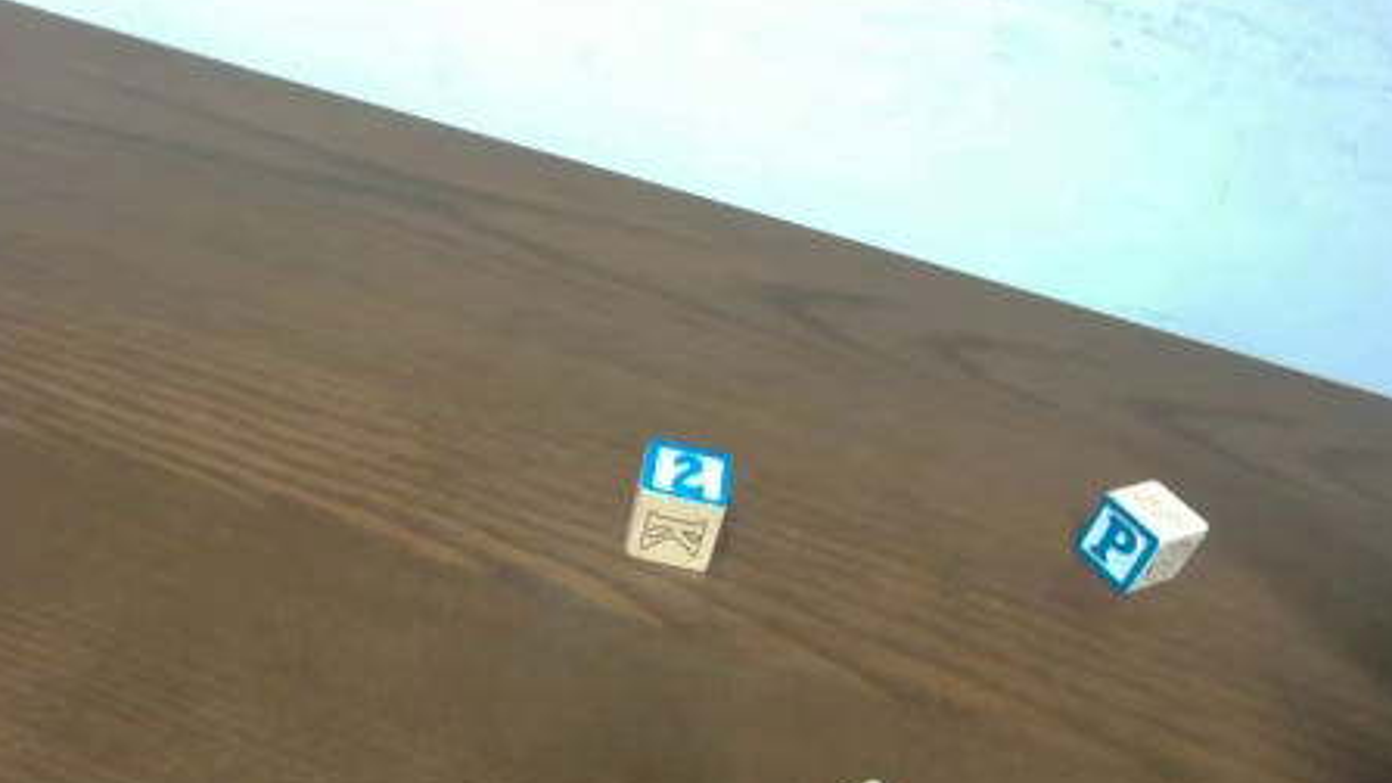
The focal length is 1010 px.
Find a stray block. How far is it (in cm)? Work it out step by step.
Pixel: (685, 473)
Opposite edges: (667, 564), (693, 449)
Size in pixels = √((693 − 667)² + (564 − 449)²) = 118 px
Actual size ≈ 4.0 cm
Distance from the camera = focal length × actual size / size in pixels = 1010 × 4.0 / 118 = 34.2 cm
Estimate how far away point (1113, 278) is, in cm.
59.6
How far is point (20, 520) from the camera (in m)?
0.304
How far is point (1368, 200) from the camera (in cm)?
54.4
